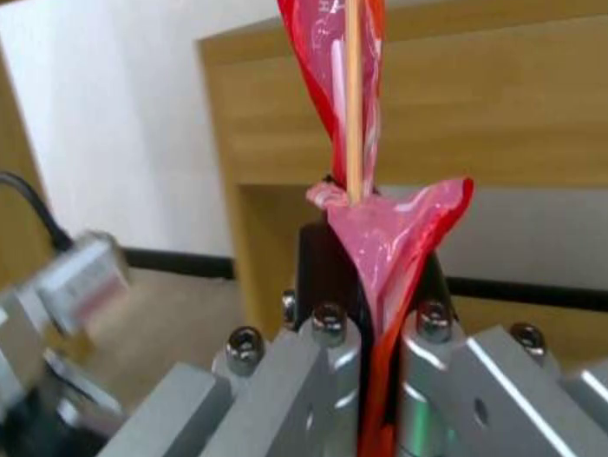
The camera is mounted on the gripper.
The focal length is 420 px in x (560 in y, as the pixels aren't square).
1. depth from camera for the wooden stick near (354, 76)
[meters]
~0.138 m
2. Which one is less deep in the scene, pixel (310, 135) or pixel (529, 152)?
Pixel (529, 152)
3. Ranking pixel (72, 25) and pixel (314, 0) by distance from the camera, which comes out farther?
Pixel (72, 25)
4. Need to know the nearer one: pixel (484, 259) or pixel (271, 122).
Pixel (271, 122)
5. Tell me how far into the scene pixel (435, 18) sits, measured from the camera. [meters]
~0.250 m
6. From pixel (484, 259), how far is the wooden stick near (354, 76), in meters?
~0.725 m
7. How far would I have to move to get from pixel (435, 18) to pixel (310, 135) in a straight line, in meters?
~0.105 m
